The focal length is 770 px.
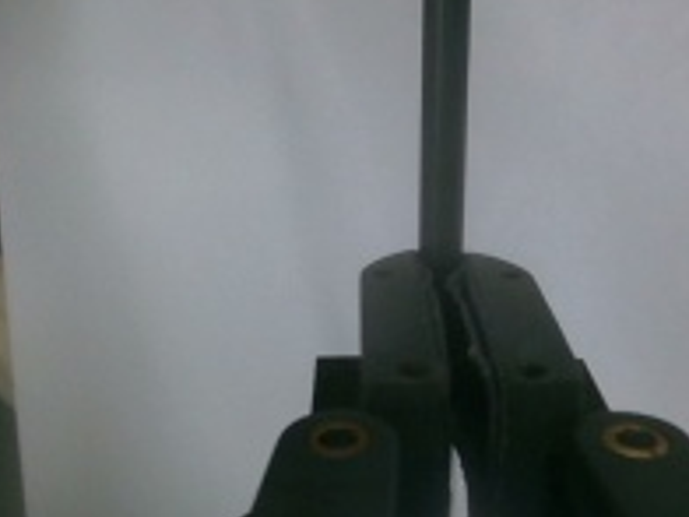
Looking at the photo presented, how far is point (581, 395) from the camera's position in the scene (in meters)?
0.076

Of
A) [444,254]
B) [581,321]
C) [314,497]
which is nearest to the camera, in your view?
[314,497]

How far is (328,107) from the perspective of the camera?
0.793 ft

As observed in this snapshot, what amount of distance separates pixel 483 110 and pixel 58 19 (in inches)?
6.20

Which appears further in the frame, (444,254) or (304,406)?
(304,406)

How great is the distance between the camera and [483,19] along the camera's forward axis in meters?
0.244

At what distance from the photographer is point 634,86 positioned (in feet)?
0.738

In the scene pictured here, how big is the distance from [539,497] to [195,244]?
0.170 metres

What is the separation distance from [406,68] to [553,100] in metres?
0.047

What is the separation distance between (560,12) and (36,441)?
8.00 inches

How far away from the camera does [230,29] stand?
0.261m

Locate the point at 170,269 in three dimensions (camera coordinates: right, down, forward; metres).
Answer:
(-0.052, 0.003, 0.230)

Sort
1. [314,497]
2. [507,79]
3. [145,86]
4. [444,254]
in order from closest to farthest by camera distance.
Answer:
[314,497] < [444,254] < [507,79] < [145,86]

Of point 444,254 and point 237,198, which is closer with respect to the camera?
point 444,254

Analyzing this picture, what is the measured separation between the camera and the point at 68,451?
0.702 feet

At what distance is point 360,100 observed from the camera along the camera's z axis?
240 mm

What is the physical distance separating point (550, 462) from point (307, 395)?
0.136 m

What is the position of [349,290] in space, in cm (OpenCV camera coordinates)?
(0.2, 0.9, 21.7)

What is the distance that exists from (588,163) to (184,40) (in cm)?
14.1

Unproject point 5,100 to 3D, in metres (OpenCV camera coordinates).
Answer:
(-0.117, -0.055, 0.268)

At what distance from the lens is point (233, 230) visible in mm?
231

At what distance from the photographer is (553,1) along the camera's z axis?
0.792ft

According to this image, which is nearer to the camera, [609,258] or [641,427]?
[641,427]
